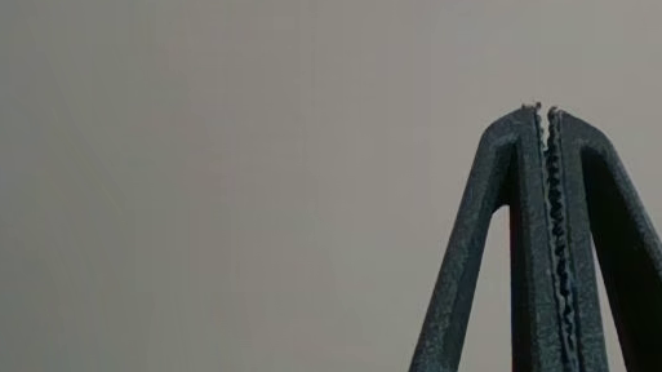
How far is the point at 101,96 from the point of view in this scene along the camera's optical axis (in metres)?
0.666

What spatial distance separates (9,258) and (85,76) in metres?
0.213

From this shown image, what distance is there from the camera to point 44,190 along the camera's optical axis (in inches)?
28.75

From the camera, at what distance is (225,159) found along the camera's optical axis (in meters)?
0.691

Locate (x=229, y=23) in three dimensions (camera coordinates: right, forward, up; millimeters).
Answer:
(-70, 615, 115)

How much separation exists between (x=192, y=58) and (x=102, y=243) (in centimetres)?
21.1

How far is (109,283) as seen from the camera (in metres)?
0.790

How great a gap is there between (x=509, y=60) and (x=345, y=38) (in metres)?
0.121

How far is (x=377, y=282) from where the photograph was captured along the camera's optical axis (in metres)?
0.761

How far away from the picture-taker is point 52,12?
0.627 meters

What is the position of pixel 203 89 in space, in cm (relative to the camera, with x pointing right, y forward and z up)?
(-9.3, 65.2, 7.2)

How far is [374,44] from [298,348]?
1.120ft

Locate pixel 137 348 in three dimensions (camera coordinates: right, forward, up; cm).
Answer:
(-18.1, 84.0, -15.6)

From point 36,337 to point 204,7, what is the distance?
1.320 ft

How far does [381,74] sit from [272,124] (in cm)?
9.7

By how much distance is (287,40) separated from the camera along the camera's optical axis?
0.619 meters

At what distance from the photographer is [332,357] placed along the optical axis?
0.829 m

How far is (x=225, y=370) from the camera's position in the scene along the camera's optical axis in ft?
2.790
